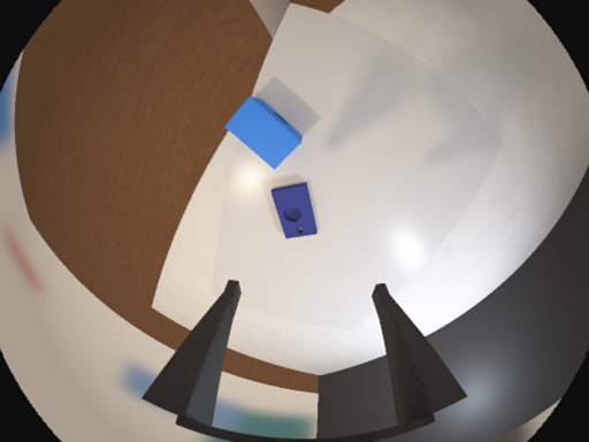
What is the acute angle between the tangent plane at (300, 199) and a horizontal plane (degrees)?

0°.

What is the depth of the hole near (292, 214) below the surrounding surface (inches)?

0.3 inches.

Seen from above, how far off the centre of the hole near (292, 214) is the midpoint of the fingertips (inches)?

1.4 inches.

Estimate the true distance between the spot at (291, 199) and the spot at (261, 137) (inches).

4.3 inches.

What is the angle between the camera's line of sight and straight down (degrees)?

33°.

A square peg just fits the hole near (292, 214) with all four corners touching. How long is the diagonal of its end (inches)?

1.0 inches.

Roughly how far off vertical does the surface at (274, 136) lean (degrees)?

90°.

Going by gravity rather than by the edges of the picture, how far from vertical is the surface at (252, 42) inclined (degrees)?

90°.

